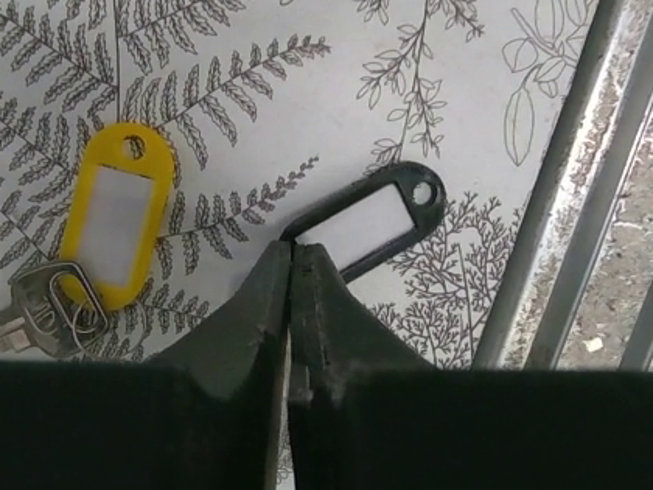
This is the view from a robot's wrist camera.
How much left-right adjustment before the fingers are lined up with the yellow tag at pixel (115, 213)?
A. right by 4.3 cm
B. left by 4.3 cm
B.

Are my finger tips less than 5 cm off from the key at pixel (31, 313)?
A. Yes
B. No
B.

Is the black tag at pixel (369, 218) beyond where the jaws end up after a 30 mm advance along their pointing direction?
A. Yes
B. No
B.

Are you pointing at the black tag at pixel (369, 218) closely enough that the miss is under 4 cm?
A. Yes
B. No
A.

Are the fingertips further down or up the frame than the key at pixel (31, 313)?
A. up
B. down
A.

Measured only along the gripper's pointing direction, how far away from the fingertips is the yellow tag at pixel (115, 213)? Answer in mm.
8 mm

